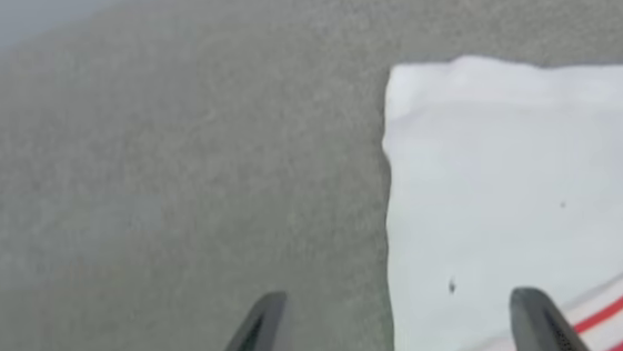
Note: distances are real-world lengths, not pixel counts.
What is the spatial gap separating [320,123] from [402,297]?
8.7cm

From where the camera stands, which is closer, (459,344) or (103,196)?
(459,344)

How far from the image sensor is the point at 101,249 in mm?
247

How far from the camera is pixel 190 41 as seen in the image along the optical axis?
28.1 centimetres

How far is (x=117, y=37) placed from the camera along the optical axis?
0.291 meters

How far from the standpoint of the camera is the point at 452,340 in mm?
201

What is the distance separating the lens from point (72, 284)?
0.799ft

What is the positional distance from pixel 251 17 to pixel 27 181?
12.7 cm

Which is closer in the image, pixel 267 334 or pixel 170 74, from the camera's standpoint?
pixel 267 334

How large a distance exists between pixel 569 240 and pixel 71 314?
8.14 inches

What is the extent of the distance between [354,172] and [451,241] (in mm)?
52

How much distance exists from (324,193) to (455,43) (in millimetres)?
94

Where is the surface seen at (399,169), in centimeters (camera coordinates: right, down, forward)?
(3.7, -0.3, 23.0)

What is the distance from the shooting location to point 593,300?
0.196 metres

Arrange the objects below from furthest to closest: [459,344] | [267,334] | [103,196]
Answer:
[103,196], [459,344], [267,334]

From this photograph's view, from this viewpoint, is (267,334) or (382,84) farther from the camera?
(382,84)

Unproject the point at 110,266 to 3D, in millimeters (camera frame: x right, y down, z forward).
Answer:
(-84, 39, 243)

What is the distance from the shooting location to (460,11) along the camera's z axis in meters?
0.260

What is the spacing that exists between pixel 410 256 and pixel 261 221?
6.5cm

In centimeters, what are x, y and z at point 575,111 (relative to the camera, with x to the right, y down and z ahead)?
(11.5, -2.9, 22.6)

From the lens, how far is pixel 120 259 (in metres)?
0.244

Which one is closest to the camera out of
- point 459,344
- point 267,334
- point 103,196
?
point 267,334

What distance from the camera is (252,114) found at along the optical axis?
258 millimetres
